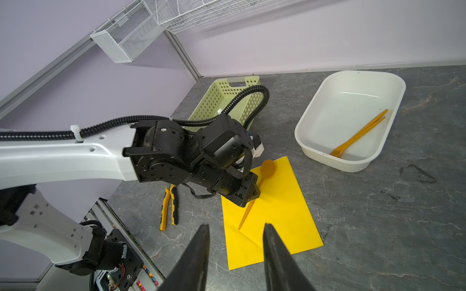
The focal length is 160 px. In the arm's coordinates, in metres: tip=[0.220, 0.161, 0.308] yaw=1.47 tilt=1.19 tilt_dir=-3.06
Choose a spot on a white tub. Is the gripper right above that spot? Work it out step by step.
White tub: pixel (300, 141)
Where the gripper would land: (299, 267)
Error right in the image ≈ 0.063 m
Error up in the image ≈ 0.218 m
Image right, in the arm's axes = (cos(yaw), sin(yaw)) = (cos(1.47), sin(1.47)) = (0.101, 0.995)
Image up, in the arm's axes = (-sin(yaw), cos(yaw)) = (-0.995, 0.101)
Move = error right * image right + error up * image up = 0.063 * (0.101, 0.995) + 0.218 * (-0.995, 0.101) = (-0.211, 0.085) m
Target = tip + move = (0.220, 0.161) + (-0.211, 0.085) = (0.009, 0.246) m
Length of the move = sqrt((-0.211)^2 + 0.085^2) = 0.227 m
Lined up (within 0.02 m)? 0.227 >= 0.02, so no
